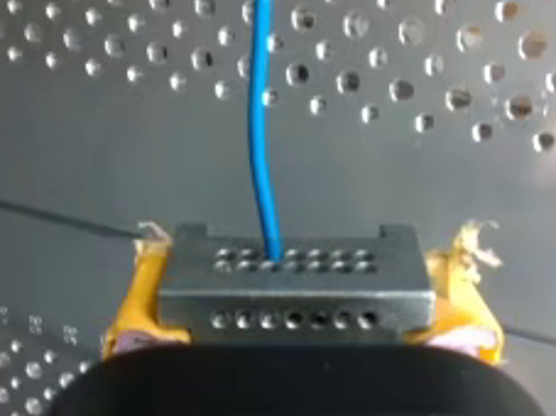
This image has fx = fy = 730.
Checking the spot at column 449, row 324 against the spot at column 248, row 351, the one with less depth is the spot at column 248, row 351.
Seen from the camera, the spot at column 160, row 297 lies at a depth of 116mm.
The scene depth at the connector at pixel column 295, row 285 is 116mm.
From the viewpoint, the spot at column 60, row 177 is farther than the spot at column 532, row 3 by approximately 89mm.
The spot at column 420, row 99 appears at a camera distance of 257mm.
